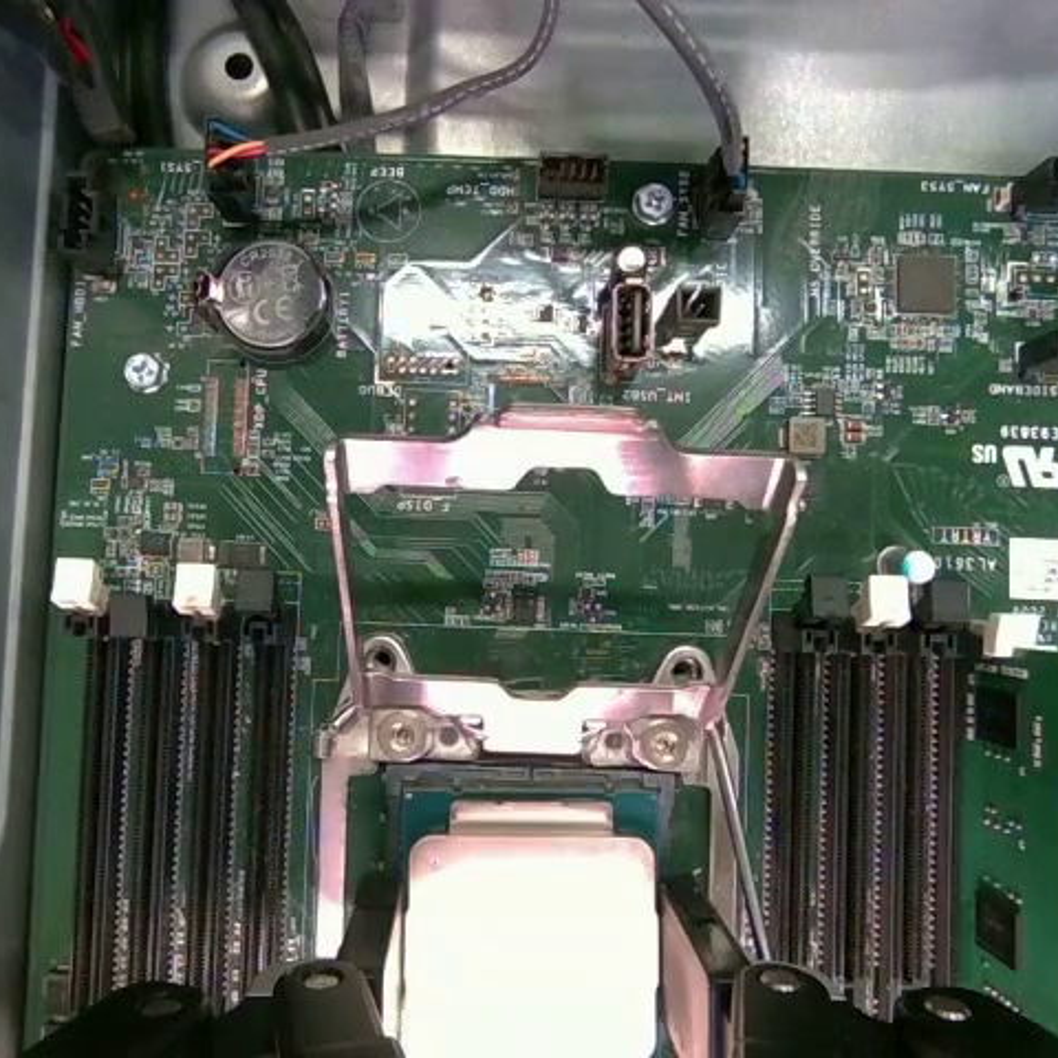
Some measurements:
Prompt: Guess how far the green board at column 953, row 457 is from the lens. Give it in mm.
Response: 162 millimeters

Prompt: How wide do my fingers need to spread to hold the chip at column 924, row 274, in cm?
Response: 1.1 centimeters

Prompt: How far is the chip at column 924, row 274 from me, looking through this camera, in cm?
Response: 16.4 centimeters

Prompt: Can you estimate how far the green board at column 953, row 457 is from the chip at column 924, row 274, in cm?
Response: 3.5 centimeters

